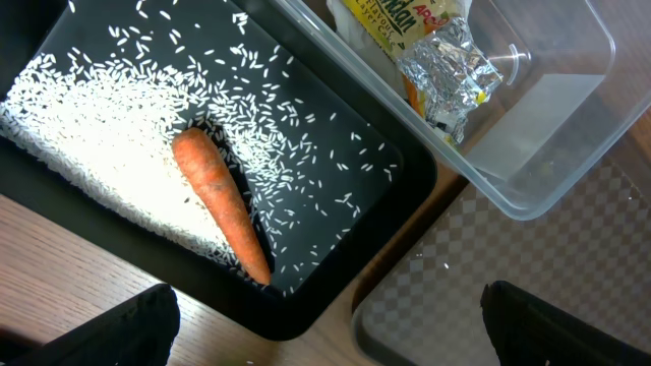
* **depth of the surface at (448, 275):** 0.311 meters
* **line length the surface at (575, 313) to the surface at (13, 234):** 0.523 meters
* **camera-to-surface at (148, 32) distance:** 0.215 meters
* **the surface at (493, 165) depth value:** 0.232 meters
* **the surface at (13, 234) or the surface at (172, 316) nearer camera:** the surface at (172, 316)
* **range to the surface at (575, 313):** 0.351 meters
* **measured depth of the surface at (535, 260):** 0.322 meters
